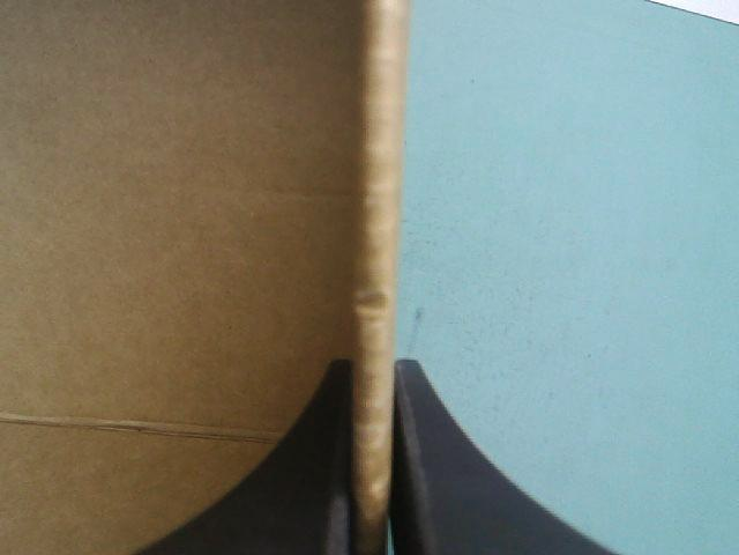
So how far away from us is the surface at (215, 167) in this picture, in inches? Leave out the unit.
6.6
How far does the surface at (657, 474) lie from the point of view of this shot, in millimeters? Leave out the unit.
411
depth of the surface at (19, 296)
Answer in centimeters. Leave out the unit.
17.8
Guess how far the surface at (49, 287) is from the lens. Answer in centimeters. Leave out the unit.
17.8
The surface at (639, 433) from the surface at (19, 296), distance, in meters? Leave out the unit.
0.406
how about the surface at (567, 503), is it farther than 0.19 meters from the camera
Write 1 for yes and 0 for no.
1
